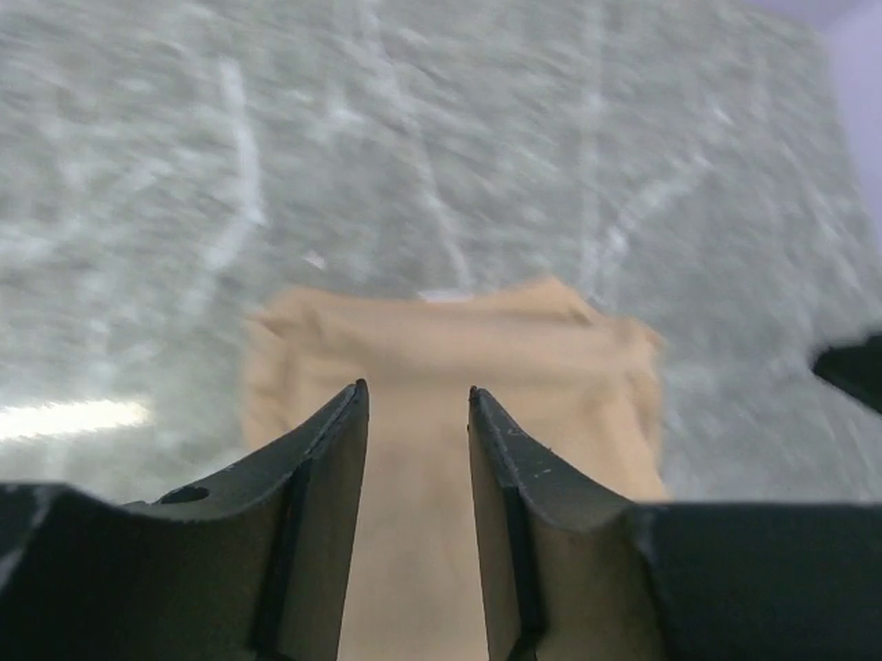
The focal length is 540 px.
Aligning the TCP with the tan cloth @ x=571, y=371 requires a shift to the right.
